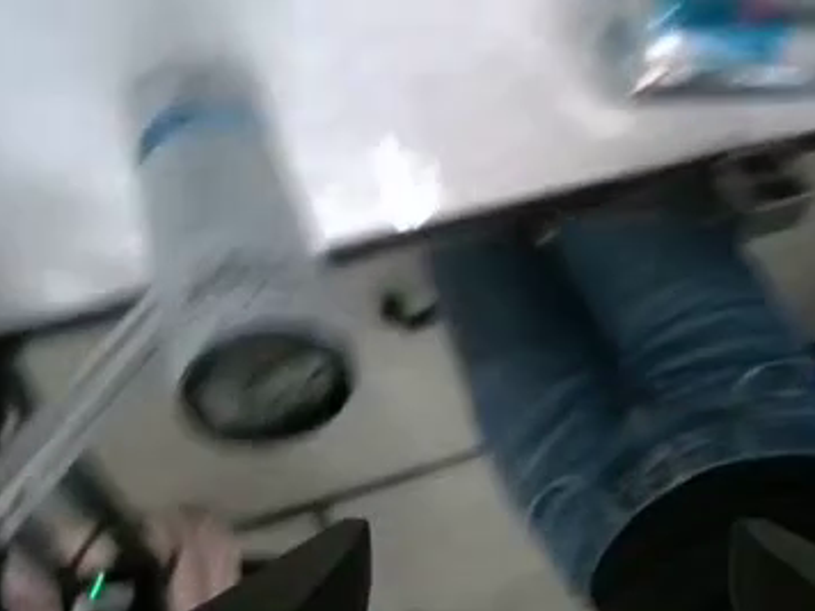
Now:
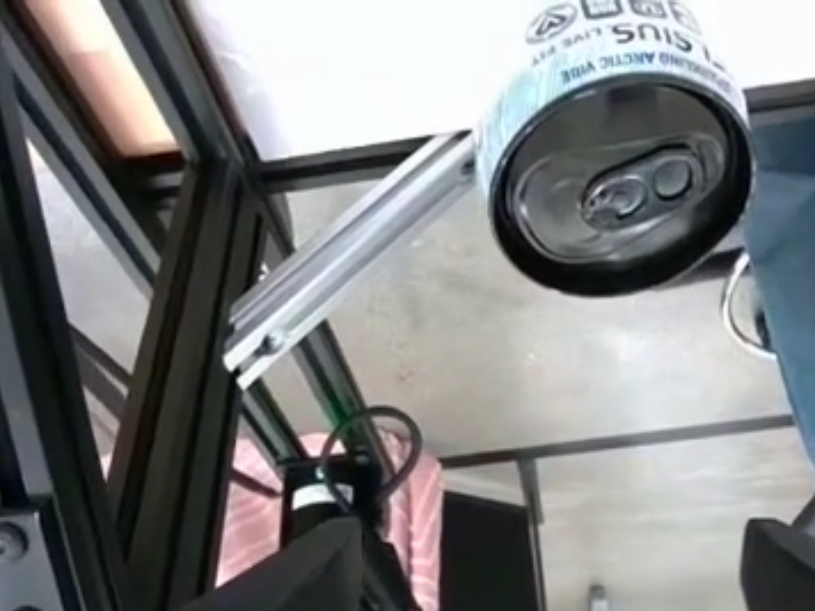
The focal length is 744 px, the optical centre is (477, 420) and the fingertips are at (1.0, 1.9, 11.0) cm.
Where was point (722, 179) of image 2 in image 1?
[332, 368]
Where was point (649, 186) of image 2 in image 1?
[287, 378]
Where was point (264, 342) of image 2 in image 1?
[15, 500]
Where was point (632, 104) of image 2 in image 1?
[257, 341]
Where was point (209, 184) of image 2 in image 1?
out of view
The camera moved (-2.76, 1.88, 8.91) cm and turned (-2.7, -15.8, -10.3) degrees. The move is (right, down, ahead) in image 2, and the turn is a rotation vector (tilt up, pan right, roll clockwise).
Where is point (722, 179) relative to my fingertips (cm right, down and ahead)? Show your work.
In image 1: (332, 368)
Lens distortion: small
Without the rotation = (332, 368) rotated by (2.7, 15.8, 10.3) degrees = (553, 327)
Shift in x = 553 − 722 = -169 px
Pixels from centre = 553 − 477 = 76 px
Depth = (focal length × move right − pixels from centre × move ahead) / shift = (744 × (-2.76) − 76 × 8.91) / (-169) = (-2053.44 − 677.16) / (-169) = -2730.6 / (-169) = 16.2 cm
Right of the camera = (x − centre x) × depth / focal length = (722 − 477) × 16.2 / 744 = 5.3 cm
Down from the camera = (y − centre y) × depth / focal length = (179 − 420) × 16.2 / 744 = -5.2 cm
From the fingertips = (right, down, depth) − fingertips = (5.3, -5.2, 16.2) − (1.0, 1.9, 11.0) = (4.3, -7.1, 5.2) cm
Is that point where the fingertips would close? no
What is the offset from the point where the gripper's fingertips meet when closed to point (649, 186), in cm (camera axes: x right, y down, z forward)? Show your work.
In image 1: (287, 378)
Lens distortion: small
Without the rotation = (287, 378) rotated by (2.7, 15.8, 10.3) degrees = (508, 330)
Shift in y = 330 − 186 = 144 px
Pixels from centre = 330 − 420 = -90 px
Depth = (focal length × move down − pixels from centre × move ahead) / shift = (744 × 1.88 − (-90) × 8.91) / 144 = (1398.72 − (-801.9)) / 144 = 2200.62 / 144 = 15.3 cm
Right of the camera = (x − centre x) × depth / focal length = (649 − 477) × 15.3 / 744 = 3.5 cm
Down from the camera = (y − centre y) × depth / focal length = (186 − 420) × 15.3 / 744 = -4.8 cm
From the fingertips = (right, down, depth) − fingertips = (3.5, -4.8, 15.3) − (1.0, 1.9, 11.0) = (2.5, -6.7, 4.3) cm
Is that point where the fingertips would close? no
